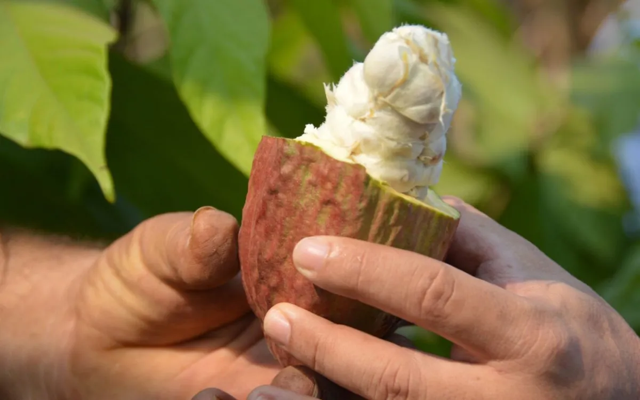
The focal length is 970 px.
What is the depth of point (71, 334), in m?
0.462
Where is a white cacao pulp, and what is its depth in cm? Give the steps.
Location: (393, 109)
Edge pixels: (368, 172), (429, 29)
Apparent size = sqrt((429 - 368)^2 + (172 - 29)^2) = 155 px
Actual size ≈ 6.1 cm
Depth = focal length * actual size / apparent size = 970 * 6.1 / 155 = 38.2 cm
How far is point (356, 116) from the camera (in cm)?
38.3
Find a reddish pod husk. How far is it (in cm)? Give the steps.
Location: (325, 209)
Edge pixels: (240, 226), (452, 234)
Apparent size = sqrt((452 - 240)^2 + (234 - 226)^2) = 212 px
Actual size ≈ 8.3 cm
Depth = focal length * actual size / apparent size = 970 * 8.3 / 212 = 38.0 cm
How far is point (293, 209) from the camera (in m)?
0.380
